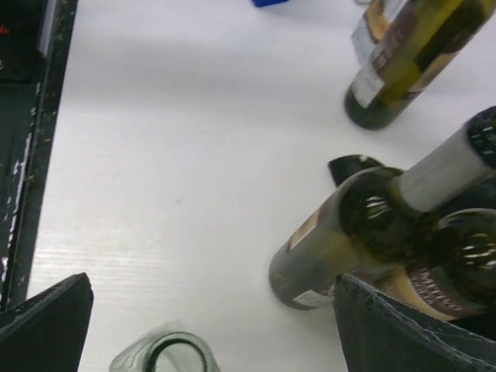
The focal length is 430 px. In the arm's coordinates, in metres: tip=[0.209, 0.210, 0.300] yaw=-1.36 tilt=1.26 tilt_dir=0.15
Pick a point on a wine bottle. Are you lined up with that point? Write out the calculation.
Wine bottle: at (471, 274)
Going straight down, the gripper lands at: (158, 357)
Gap right in the image: about 0.198 m
Gap up in the image: about 0.040 m
Image right, in the arm's axes = (cos(yaw), sin(yaw)) = (cos(-1.36), sin(-1.36)) = (0.209, -0.978)
Image up, in the arm's axes = (-sin(yaw), cos(yaw)) = (0.978, 0.209)
Move = gap right * image right + gap up * image up = 0.198 * (0.209, -0.978) + 0.040 * (0.978, 0.209) = (0.081, -0.185) m
New position = tip + move = (0.209, 0.210) + (0.081, -0.185) = (0.290, 0.025) m
Length of the move = sqrt(0.081^2 + (-0.185)^2) = 0.202 m
Lined up (within 0.02 m)? 0.202 >= 0.02, so no
